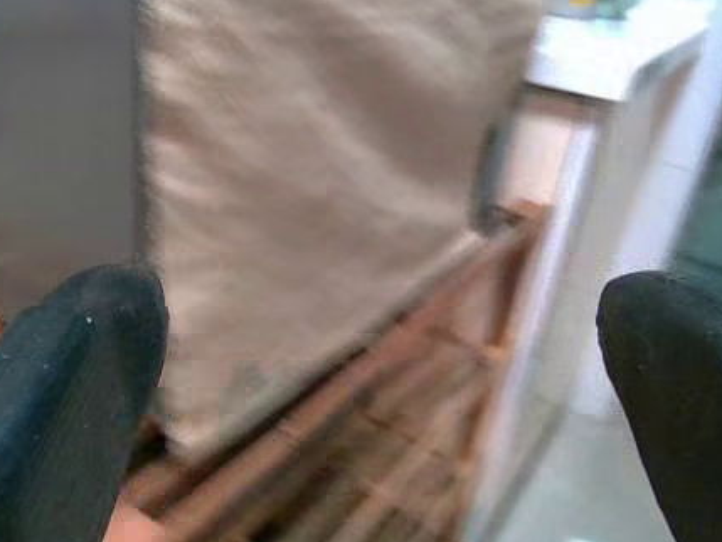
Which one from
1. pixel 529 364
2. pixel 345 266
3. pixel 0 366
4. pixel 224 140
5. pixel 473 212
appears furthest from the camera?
pixel 529 364

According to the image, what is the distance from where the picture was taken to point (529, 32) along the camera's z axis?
19.56 inches

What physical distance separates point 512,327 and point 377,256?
1.462ft

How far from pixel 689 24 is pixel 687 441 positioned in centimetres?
115.2

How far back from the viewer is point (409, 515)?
0.853m

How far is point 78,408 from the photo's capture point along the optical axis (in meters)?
0.069

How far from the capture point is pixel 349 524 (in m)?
0.607

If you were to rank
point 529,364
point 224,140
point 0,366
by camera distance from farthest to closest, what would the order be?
point 529,364 → point 224,140 → point 0,366

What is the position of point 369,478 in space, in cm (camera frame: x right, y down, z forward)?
(0.7, 19.9, 67.5)

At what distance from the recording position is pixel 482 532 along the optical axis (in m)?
1.022

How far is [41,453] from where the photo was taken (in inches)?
2.43

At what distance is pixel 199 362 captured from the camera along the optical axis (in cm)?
35.1

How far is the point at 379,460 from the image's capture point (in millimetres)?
701

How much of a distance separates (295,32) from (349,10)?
0.038 m

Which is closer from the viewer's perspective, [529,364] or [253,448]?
[253,448]

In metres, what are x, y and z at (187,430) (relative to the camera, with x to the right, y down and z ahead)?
(-0.091, 0.083, 0.363)

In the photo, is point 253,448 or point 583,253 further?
point 583,253

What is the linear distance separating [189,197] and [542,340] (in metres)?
0.678

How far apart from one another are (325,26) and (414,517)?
68.8 centimetres

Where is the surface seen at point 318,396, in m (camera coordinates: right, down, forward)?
(-0.028, 0.081, 0.451)

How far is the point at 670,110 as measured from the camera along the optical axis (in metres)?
1.082

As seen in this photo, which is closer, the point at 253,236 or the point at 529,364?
the point at 253,236

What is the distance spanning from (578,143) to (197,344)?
54.9 centimetres
